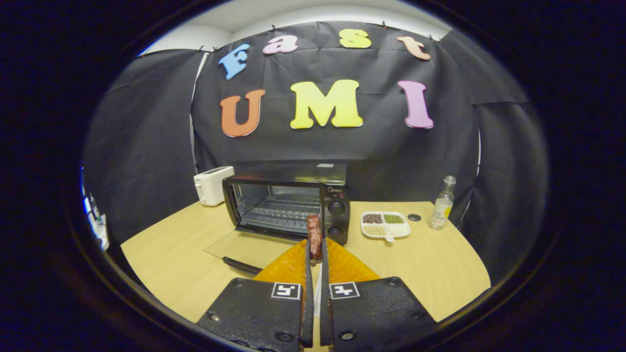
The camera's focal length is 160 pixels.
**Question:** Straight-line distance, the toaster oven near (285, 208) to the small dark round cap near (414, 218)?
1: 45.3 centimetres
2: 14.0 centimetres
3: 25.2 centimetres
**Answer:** 1

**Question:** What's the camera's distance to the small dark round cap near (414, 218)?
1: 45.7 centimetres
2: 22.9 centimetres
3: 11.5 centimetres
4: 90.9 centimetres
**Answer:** 1

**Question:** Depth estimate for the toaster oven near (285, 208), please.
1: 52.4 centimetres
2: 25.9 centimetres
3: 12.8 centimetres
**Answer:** 1

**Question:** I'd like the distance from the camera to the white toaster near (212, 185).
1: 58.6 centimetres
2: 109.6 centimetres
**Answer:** 1

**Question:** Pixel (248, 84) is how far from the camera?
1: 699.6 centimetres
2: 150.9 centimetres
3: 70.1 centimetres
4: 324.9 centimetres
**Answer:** 3

